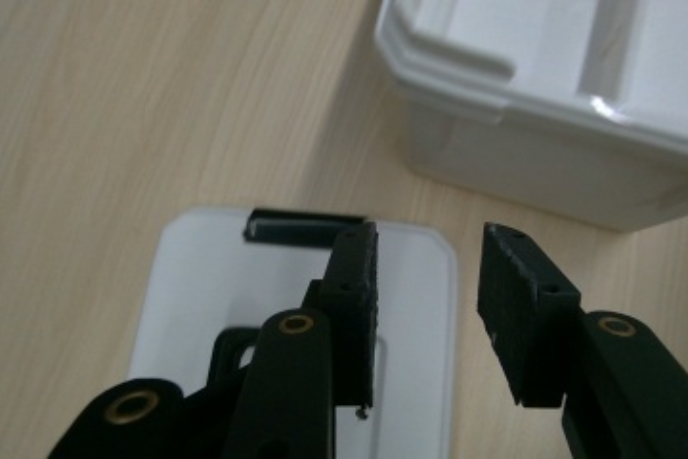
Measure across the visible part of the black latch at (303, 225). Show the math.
Actual span ≈ 1.9 cm
Edges: (302, 245), (305, 212)
Span in pixels = √((305 − 302)² + (245 − 212)²) = 33 px
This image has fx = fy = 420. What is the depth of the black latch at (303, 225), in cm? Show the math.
Distance from the camera = focal length × actual span ÷ span in pixels = 420 × 1.9 ÷ 33 = 24.2 cm
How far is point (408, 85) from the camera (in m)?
0.15
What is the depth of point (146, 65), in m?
0.30
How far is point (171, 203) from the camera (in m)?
0.28
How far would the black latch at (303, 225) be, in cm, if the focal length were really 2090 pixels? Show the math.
Distance from the camera = focal length × actual span ÷ span in pixels = 2090 × 1.9 ÷ 33 = 120.3 cm
